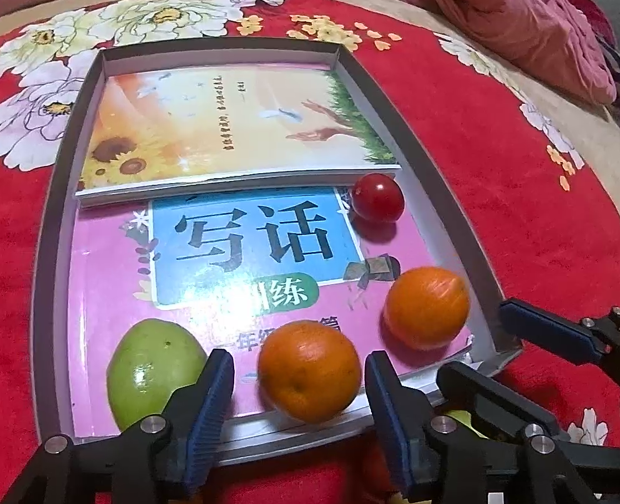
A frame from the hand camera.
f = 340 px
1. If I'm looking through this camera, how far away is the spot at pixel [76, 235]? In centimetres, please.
16.0 centimetres from the camera.
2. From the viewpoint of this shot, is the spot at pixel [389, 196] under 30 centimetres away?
yes
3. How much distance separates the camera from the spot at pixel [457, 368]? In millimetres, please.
Close to 120 millimetres.
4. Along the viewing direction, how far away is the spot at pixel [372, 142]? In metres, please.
0.235 metres.
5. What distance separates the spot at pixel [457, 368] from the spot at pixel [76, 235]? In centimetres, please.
Looks like 20.1 centimetres.
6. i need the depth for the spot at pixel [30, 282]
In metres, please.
Maybe 0.140 metres.
